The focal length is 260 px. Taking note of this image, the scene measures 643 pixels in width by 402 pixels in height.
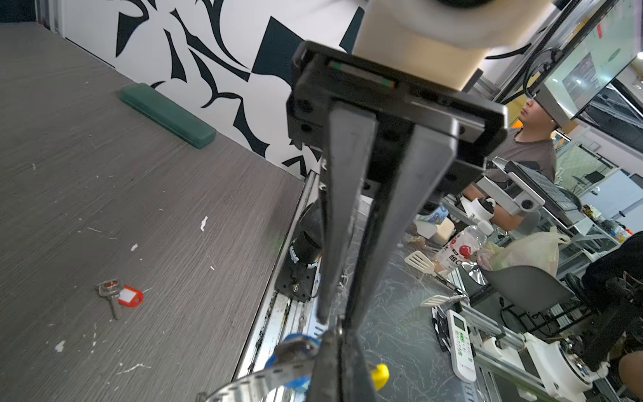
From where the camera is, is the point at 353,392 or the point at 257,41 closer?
the point at 353,392

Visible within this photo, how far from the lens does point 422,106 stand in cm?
10.8

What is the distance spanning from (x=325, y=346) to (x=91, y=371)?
1.212 ft

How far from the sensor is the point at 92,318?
0.34m

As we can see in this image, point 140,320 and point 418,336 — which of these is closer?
point 140,320

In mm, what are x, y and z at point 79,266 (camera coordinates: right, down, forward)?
(-320, 81, 370)

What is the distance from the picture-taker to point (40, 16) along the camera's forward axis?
2.178ft

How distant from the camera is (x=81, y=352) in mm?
317

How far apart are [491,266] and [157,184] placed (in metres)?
1.43

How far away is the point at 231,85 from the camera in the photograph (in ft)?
2.34

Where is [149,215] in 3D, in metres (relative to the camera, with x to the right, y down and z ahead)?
(-0.290, 0.023, 0.463)

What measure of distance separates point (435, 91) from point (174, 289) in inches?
17.01

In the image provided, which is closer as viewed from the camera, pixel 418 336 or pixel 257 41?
pixel 418 336

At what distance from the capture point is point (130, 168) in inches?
19.95

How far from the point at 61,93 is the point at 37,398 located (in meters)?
0.51

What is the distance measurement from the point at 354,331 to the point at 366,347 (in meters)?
0.45

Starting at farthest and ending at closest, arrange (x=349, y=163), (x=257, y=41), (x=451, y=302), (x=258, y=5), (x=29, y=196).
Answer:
(x=451, y=302) → (x=257, y=41) → (x=258, y=5) → (x=29, y=196) → (x=349, y=163)

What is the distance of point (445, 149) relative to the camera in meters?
0.10

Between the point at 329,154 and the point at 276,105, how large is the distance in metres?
0.67

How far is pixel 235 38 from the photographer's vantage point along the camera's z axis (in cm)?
65.0

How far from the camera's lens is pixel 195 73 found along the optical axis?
71.3 cm

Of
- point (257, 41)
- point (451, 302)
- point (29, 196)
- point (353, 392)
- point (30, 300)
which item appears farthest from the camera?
point (451, 302)

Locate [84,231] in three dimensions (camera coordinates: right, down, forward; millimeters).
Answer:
(-340, 41, 401)
